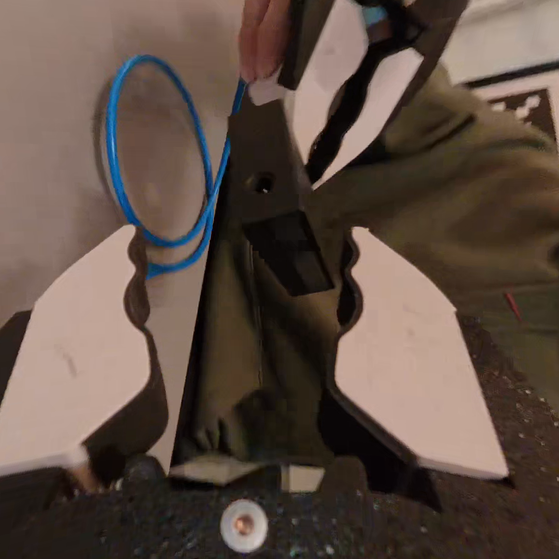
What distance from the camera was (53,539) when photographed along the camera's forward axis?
47 mm

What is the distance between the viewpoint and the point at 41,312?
84 millimetres

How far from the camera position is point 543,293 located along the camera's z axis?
1.263 feet

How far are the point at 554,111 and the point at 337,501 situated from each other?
0.95 meters

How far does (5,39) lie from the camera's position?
19.5 centimetres

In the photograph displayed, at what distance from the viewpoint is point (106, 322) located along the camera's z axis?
0.271ft

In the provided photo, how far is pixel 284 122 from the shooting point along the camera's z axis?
5.63 inches

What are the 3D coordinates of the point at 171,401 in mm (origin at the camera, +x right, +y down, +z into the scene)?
(-90, 98, 312)

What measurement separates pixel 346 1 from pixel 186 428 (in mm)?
374

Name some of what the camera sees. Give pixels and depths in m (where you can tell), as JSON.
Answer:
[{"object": "switch", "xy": [264, 168], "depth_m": 0.137}, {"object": "green sleeve", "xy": [449, 198], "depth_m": 0.433}, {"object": "blue cord", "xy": [157, 148]}]

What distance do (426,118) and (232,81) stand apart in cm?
23.3

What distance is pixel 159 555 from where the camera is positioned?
1.85 inches

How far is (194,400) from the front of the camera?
38.6 cm

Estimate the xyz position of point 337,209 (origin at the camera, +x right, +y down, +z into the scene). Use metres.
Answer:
(0.063, -0.081, 0.445)

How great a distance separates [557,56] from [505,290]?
3.68m
